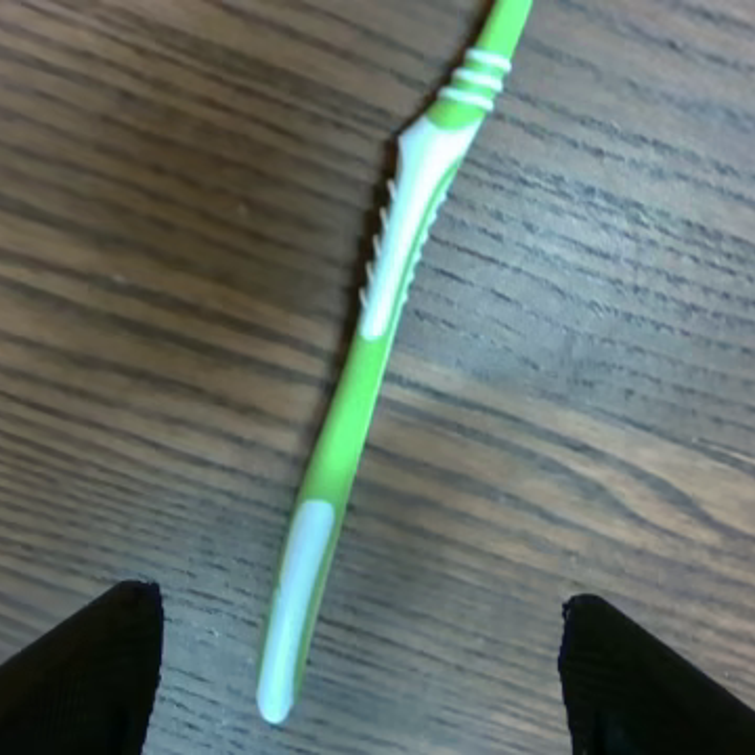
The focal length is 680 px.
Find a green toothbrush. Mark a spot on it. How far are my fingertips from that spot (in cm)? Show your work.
Where the fingertips would meet: at (350, 621), depth ~ 9.5 cm
Green toothbrush: at (437, 137), depth ~ 11.7 cm
Ahead = object depth - fingertip depth = 11.7 - 9.5 = 2.2 cm
Right of the fingertips ~ 1.5 cm
Down from the fingertips ~ -7.5 cm
Straight-line distance = sqrt(ahead**2 + right**2 + down**2) = sqrt(2.2**2 + 1.5**2 + (-7.5)**2) = 8.0 cm
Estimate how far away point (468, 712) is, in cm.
14.6
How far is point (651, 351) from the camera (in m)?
0.13
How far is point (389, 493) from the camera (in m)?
0.14
